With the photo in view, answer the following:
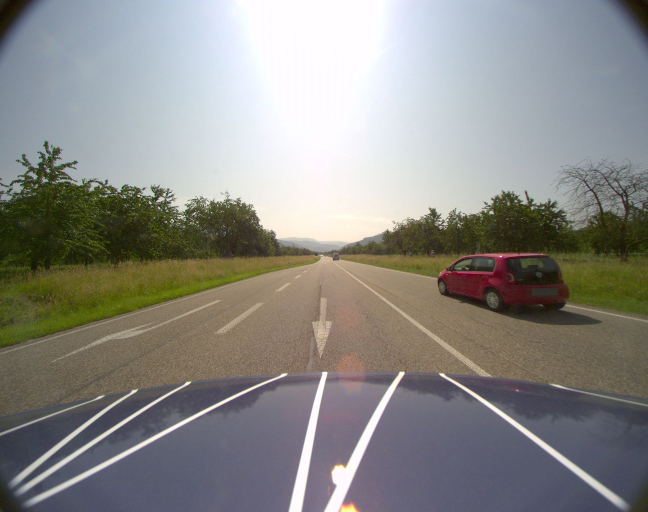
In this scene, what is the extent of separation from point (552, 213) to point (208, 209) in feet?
155

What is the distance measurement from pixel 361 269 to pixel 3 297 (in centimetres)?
2342

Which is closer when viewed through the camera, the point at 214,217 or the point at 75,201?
the point at 75,201

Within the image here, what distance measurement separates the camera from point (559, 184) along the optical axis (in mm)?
23793

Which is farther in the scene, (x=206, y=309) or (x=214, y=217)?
(x=214, y=217)

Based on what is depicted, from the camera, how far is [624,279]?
3.62 metres

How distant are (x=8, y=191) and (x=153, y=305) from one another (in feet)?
80.0

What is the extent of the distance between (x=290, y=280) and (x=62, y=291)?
10.7 m

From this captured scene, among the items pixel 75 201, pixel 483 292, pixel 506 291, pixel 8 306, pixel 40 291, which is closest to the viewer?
pixel 506 291

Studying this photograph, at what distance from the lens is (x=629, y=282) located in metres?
3.64

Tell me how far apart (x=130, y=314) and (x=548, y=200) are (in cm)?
4081

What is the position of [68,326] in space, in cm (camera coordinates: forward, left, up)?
(608, 686, -181)

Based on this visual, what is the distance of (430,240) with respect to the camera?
36.0m

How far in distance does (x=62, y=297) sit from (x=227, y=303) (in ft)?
18.5

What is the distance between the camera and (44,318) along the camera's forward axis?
6.71 metres

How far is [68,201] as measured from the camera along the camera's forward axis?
547 inches

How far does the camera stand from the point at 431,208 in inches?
1555

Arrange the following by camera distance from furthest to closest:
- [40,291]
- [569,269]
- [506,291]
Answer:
1. [40,291]
2. [506,291]
3. [569,269]

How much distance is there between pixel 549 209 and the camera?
28014mm

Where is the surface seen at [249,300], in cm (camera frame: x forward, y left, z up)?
(917, 304, -167)

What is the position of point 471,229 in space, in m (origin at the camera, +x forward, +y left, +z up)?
(32.37, -20.79, 4.18)

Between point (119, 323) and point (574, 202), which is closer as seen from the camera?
point (119, 323)

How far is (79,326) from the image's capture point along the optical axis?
6.07 metres
